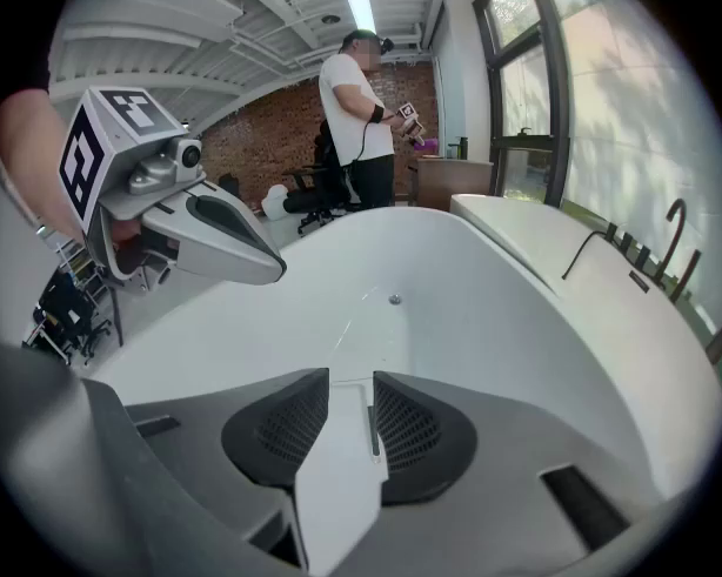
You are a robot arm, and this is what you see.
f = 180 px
> dist the point at [423, 262] to the point at [282, 133]?
(1) 431.6 cm
(2) 220.0 cm
(3) 846.8 cm
(4) 112.1 cm
1
> Q: distance between the point at [496, 323] and the point at [407, 264]?
(1) 19.0 cm
(2) 32.8 cm
(3) 56.5 cm
3
> How much farther into the scene does the point at [423, 262] lie than the point at [496, 323]?
(1) 28.6 cm
(2) 11.2 cm
(3) 17.9 cm
(4) 45.8 cm
4
> In terms of distance to the camera, which is greater: the point at [243, 165] or the point at [351, 371]?
(1) the point at [243, 165]
(2) the point at [351, 371]
1
